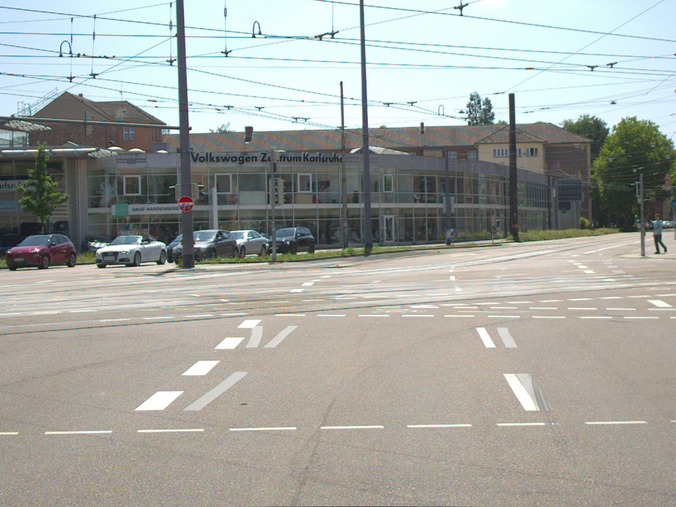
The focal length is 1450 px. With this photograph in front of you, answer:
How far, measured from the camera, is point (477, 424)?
37.6ft

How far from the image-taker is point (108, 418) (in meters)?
12.0

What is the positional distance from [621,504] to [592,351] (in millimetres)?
9680

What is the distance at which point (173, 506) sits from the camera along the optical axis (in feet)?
26.6

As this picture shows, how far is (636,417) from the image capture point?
11969mm

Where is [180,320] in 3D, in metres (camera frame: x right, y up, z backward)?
(-2.46, -1.05, -22.70)

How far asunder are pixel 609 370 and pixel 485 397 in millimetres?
2866

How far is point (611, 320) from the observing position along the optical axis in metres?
22.5

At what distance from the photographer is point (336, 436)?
1092cm

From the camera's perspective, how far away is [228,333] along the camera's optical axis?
66.0 ft

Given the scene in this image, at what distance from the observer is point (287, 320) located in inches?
880

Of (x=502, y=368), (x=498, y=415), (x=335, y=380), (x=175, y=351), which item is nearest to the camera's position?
(x=498, y=415)

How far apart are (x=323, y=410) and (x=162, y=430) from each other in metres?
1.71

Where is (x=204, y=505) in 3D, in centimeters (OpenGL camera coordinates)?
(-75, -140, -812)

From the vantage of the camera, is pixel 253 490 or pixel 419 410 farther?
pixel 419 410

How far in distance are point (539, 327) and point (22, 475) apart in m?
13.0

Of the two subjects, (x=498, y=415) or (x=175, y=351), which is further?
(x=175, y=351)

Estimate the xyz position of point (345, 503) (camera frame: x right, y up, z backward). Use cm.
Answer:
(4, -141, -820)

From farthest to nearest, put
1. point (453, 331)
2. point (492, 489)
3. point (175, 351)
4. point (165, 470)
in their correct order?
point (453, 331)
point (175, 351)
point (165, 470)
point (492, 489)

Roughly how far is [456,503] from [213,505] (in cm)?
136

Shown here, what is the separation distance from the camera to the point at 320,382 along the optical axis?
14.6 m

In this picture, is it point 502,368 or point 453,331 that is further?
point 453,331

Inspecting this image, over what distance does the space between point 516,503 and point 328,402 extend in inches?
195
